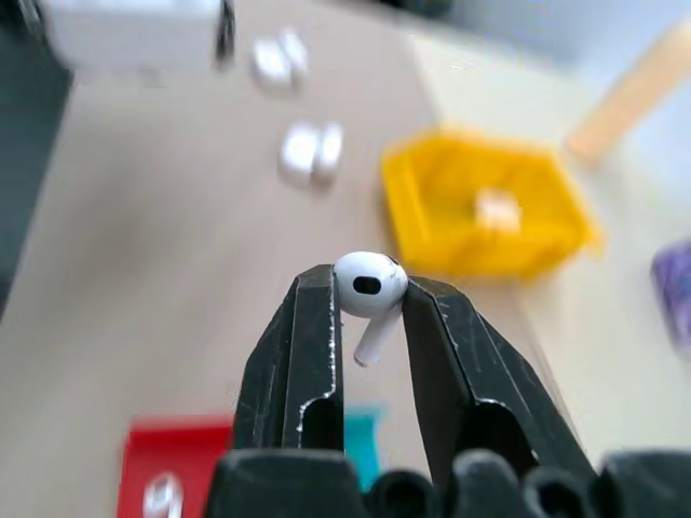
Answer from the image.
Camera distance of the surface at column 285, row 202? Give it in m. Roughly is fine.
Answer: Its depth is about 0.36 metres.
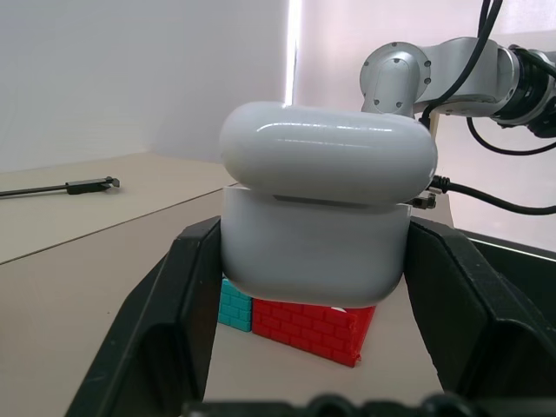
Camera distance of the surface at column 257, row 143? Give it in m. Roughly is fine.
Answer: Its depth is about 0.08 metres.
